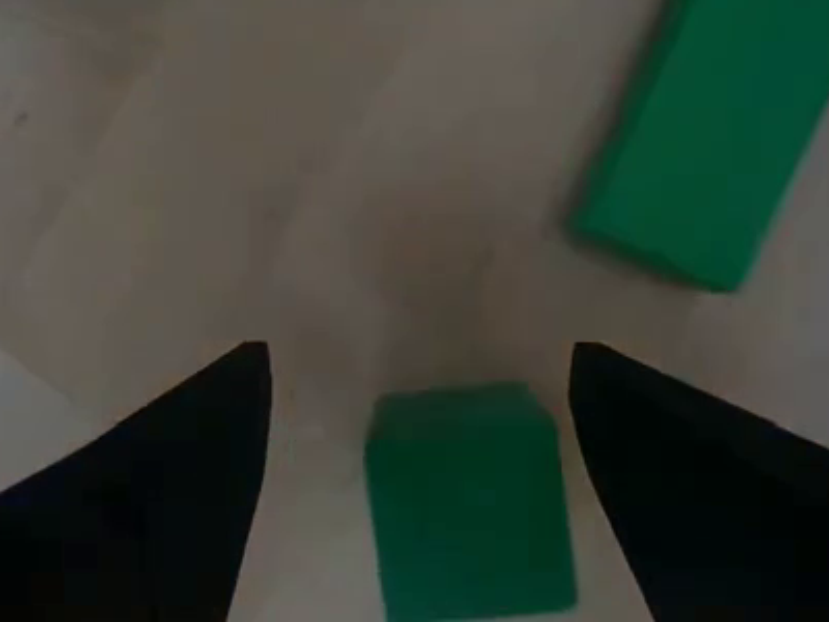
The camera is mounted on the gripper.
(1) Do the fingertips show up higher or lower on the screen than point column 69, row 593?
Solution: Higher.
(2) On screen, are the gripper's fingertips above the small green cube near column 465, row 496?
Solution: Yes.
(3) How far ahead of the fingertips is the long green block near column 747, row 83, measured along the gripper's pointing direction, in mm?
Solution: Roughly 19 millimeters.
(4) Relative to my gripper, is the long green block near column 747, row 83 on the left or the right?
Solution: Right.
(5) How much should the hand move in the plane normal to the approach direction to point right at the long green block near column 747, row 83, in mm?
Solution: Right: 54 millimeters, then up: 44 millimeters.
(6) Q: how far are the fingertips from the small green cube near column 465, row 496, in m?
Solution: Roughly 0.020 meters.
